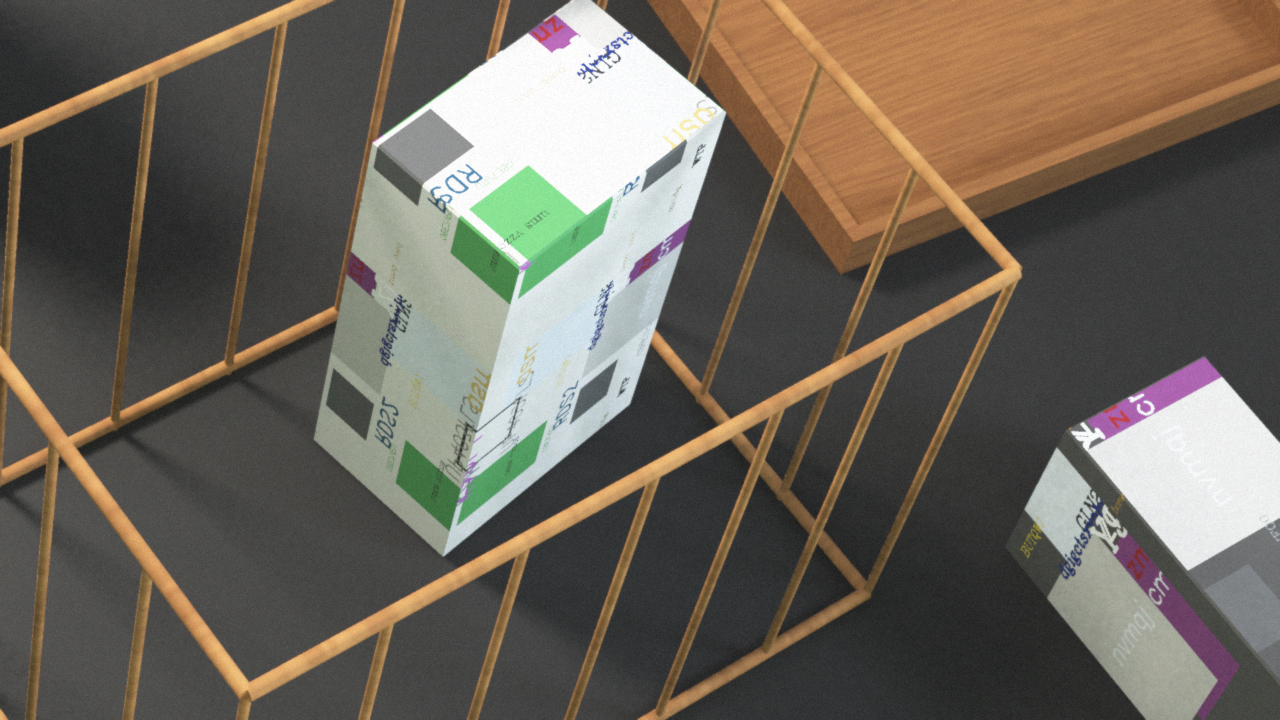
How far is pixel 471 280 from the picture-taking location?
102.8 cm

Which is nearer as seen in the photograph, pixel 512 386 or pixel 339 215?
pixel 512 386

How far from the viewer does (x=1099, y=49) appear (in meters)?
1.319

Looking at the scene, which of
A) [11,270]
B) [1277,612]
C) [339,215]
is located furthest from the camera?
[339,215]

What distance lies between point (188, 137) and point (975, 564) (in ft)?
1.038

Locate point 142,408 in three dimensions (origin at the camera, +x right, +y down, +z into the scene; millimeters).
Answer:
(-166, 16, 1143)

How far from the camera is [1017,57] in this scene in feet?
4.294

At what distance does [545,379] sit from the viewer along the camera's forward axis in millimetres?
1094

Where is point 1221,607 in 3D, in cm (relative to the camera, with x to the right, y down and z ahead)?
(18.6, 7.9, 109.3)

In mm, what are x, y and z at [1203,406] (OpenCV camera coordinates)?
(187, 15, 1138)

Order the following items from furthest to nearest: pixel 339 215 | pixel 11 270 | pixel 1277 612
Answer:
pixel 339 215 → pixel 1277 612 → pixel 11 270

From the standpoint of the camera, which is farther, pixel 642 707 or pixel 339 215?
pixel 339 215

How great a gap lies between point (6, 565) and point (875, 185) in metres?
0.355

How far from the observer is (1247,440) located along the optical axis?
1133 mm

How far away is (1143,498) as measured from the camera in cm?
111.2

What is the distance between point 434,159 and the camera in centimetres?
102.3

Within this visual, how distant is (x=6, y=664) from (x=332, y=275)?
0.191m

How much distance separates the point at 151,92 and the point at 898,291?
0.341m

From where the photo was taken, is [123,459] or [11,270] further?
[123,459]

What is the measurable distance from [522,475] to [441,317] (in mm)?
109

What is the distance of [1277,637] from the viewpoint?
3.577ft

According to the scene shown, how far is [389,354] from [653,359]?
5.56 inches

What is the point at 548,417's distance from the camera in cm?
112.4
